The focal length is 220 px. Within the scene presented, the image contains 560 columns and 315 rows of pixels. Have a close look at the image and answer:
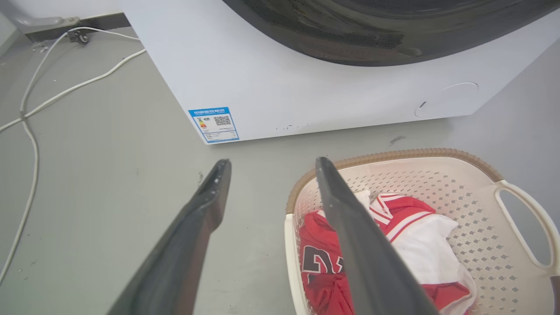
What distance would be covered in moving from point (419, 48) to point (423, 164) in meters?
0.167

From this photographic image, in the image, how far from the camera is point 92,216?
1.442 ft

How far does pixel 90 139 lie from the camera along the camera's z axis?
543mm

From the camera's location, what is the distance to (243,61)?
293mm

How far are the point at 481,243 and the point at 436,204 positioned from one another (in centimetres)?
8.0

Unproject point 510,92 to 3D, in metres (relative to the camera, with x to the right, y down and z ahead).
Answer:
(0.620, -0.156, 0.543)

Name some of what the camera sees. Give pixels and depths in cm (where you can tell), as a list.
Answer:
- white cable [30,130]
- basket [419,174]: 34.2 cm

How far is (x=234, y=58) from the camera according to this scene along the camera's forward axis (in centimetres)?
28.7

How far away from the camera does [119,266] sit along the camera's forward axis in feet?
1.273

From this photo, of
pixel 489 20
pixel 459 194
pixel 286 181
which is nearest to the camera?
pixel 489 20

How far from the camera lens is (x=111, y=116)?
0.578 metres

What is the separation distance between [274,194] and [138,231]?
283 millimetres

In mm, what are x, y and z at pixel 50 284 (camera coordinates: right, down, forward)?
(-435, 256, 375)

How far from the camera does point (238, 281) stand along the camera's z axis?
0.366m

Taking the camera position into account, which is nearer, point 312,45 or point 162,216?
point 312,45

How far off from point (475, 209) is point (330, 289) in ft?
0.815

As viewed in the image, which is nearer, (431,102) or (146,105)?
(431,102)

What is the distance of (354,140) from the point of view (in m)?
0.493
